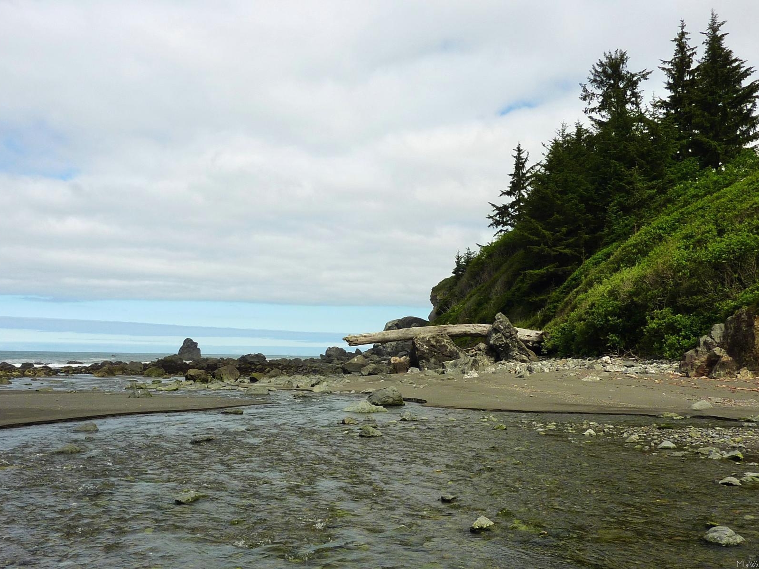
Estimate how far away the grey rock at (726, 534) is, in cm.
397.7
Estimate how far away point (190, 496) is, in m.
5.367
